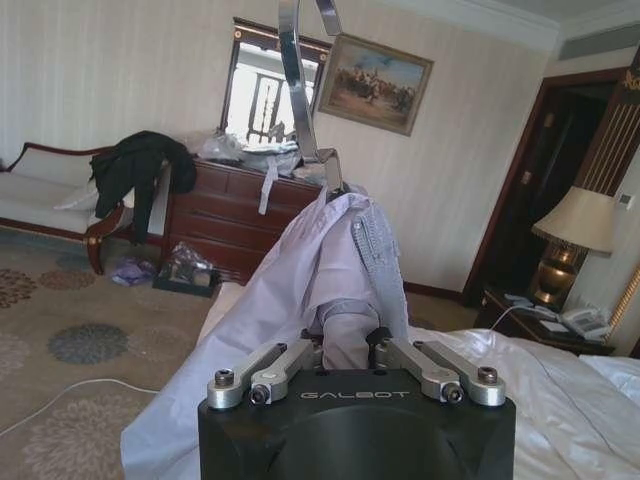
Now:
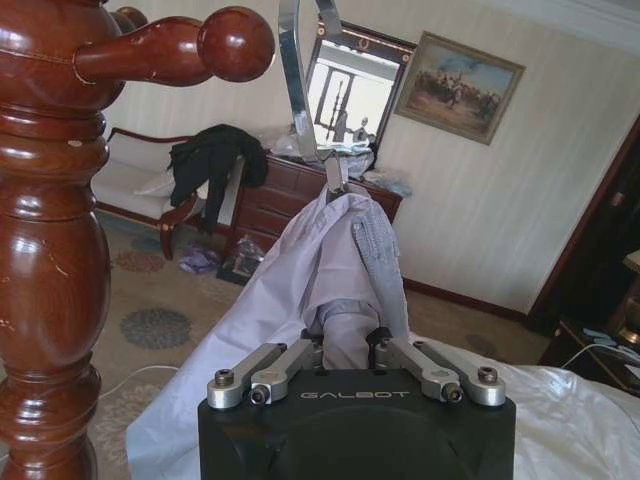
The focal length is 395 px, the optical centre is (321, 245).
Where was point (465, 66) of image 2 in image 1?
[380, 63]
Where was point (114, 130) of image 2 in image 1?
[26, 145]
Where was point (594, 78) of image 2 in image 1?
[494, 69]
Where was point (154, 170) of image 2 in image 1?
[75, 185]
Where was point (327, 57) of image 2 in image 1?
[250, 63]
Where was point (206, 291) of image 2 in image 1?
[142, 301]
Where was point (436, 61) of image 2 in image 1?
[352, 59]
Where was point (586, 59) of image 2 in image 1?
[485, 52]
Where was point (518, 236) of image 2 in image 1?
[445, 220]
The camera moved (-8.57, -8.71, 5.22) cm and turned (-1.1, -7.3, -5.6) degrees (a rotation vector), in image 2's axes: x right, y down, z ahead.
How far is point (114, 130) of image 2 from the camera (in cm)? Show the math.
Match in image 1: (26, 145)
Lens distortion: small
Without the rotation = (26, 145) rotated by (1.1, 7.3, 5.6) degrees = (107, 121)
Parallax in y = 121 - 130 = -9 px, too small to triangulate
Depth ≈ 326.2 cm
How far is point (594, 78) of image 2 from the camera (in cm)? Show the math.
Match in image 1: (494, 69)
Lens distortion: small
Without the rotation = (494, 69) rotated by (1.1, 7.3, 5.6) degrees = (578, 69)
Parallax in x = 578 - 594 = -16 px
Pixels from centre = 578 - 321 = 257 px
Depth = (focal length · move right - pixels from centre · move ahead) / parallax = (395 · (-8.57) - 257 · 5.22) / (-16) = (-3385.15 - 1341.54) / (-16) = -4726.69 / (-16) = 295.4 cm
